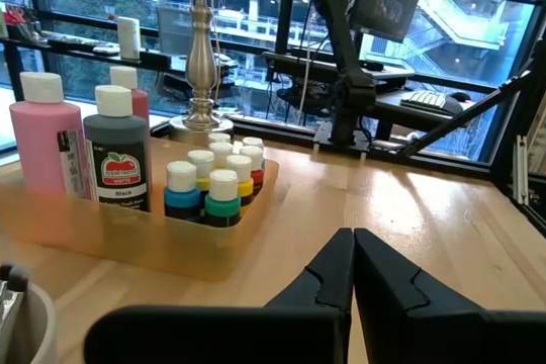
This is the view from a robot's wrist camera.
The true length of the black bottle, not its pixel size, is 4.2 inches.
The estimated depth of the black bottle from the camera is 11.2 inches.
